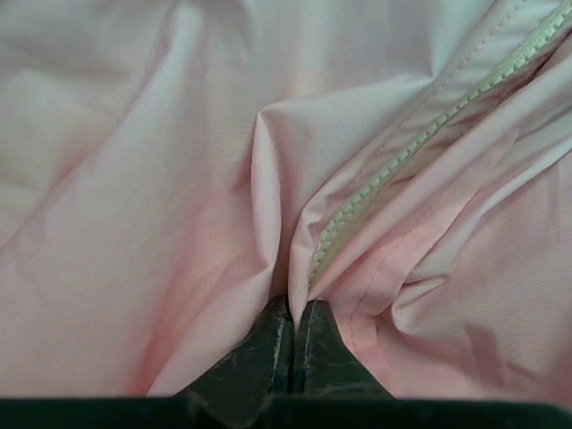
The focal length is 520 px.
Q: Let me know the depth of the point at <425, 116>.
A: 0.133 m from the camera.
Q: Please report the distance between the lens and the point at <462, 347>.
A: Depth: 0.142 m.
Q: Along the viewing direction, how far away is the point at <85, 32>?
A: Maybe 0.139 m.
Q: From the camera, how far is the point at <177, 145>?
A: 0.134 m, roughly.
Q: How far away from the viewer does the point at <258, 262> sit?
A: 0.129 m, roughly.
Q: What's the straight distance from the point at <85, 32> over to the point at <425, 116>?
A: Approximately 0.089 m.
